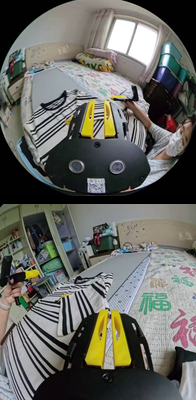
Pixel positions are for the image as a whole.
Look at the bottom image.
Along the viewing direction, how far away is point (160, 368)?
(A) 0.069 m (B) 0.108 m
B
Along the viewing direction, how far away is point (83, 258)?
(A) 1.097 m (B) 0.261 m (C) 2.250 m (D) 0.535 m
C
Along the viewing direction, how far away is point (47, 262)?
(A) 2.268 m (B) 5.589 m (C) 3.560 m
A
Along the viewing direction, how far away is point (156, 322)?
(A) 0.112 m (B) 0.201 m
B
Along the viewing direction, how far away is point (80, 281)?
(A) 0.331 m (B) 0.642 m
B
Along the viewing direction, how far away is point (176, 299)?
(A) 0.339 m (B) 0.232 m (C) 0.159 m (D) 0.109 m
B
